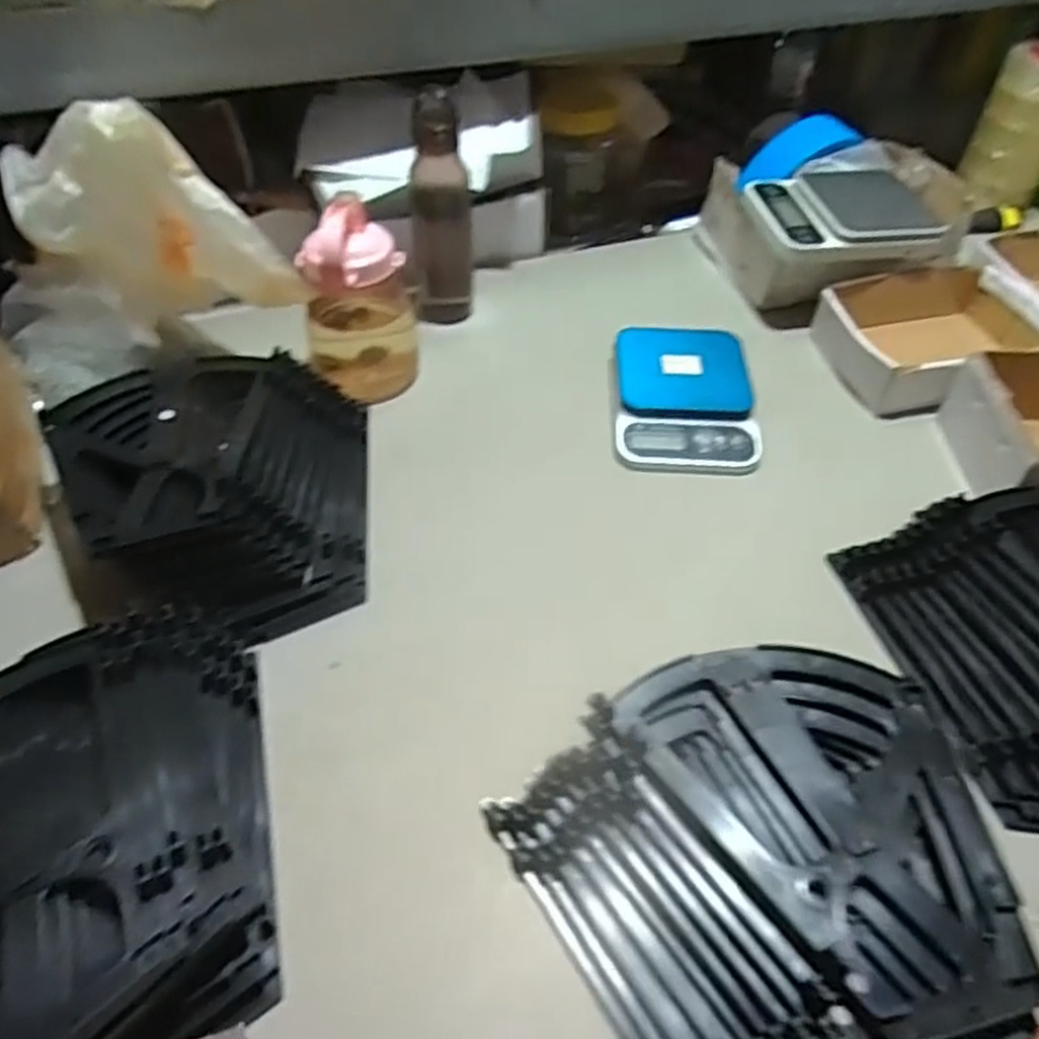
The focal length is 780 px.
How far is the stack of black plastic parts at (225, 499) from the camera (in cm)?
71.6
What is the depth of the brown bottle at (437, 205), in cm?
88.1
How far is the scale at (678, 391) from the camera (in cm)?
83.6
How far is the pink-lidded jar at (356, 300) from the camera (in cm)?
81.5
